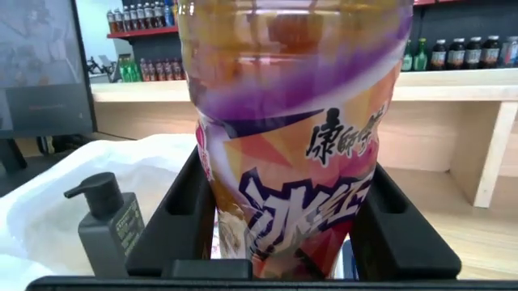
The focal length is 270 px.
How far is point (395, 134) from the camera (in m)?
0.464
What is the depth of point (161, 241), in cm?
7.0
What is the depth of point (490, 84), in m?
0.328
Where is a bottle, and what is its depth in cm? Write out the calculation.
Position in the image: (110, 229)
Edges: (79, 237), (141, 214)
Apparent span = √((141 - 79)² + (237 - 214)²) = 66 px
Actual span ≈ 6.4 cm
Depth = focal length × actual span / apparent span = 270 × 6.4 / 66 = 26.2 cm
